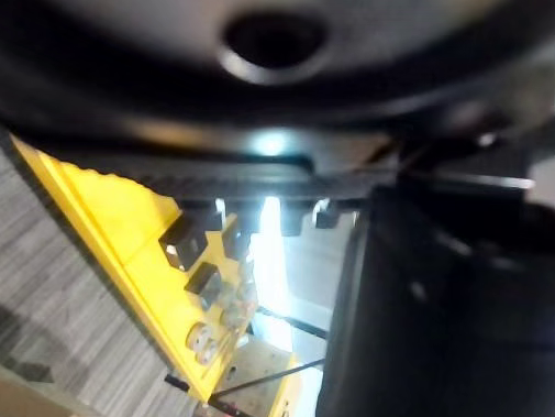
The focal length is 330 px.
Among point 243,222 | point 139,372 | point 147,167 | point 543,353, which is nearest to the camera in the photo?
point 543,353

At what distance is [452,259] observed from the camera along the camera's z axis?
1.51 inches

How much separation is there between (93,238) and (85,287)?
403 mm

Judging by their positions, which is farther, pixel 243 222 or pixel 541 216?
pixel 243 222

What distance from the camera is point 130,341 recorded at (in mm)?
1252

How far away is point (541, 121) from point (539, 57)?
1.1 cm

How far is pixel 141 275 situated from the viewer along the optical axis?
0.849m

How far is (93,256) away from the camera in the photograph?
100.0 cm

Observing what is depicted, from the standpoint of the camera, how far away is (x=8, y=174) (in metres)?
0.749

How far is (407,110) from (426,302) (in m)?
0.026

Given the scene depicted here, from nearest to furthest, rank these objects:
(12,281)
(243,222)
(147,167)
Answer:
(147,167), (243,222), (12,281)

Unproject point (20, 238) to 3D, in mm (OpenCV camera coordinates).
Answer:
(-616, 73, 800)

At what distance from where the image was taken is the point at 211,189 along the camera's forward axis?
76 mm

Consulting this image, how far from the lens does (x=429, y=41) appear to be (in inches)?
1.67

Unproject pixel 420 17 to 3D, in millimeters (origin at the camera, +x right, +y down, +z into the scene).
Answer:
(17, -22, 41)

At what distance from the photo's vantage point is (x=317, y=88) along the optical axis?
0.152 ft

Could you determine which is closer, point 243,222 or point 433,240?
point 433,240

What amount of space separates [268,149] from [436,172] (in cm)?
2.5

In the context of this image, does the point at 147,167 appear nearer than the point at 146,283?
Yes

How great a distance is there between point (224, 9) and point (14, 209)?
94.7cm

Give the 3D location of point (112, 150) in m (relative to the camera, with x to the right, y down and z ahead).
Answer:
(-0.026, -0.009, 0.053)

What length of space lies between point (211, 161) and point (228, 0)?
2.3 cm

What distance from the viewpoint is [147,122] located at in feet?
0.161
